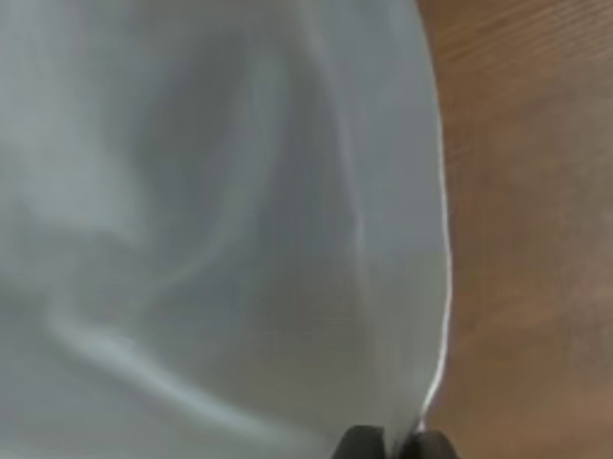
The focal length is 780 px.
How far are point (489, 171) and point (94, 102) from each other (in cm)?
13.3

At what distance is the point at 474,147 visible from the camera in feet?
0.854

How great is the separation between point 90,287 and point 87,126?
5.7 centimetres

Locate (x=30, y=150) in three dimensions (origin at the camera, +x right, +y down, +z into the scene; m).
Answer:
(-0.091, -0.027, 0.271)

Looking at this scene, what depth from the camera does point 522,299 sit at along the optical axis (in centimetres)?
28.7

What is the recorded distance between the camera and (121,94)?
257 mm

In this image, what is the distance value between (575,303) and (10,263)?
0.204 meters

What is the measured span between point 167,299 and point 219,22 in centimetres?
9.8

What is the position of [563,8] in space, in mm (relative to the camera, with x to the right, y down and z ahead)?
(81, -70, 235)

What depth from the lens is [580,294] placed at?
28.3cm

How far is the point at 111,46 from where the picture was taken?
0.251 m

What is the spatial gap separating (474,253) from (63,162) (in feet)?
0.478

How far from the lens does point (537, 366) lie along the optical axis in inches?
11.85

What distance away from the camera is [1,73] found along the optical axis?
0.261 m

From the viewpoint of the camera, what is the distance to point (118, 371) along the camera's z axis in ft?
0.935

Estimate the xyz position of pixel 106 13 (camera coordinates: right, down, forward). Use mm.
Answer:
(-62, -68, 247)

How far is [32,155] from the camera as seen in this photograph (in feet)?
0.891

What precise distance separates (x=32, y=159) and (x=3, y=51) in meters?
0.037
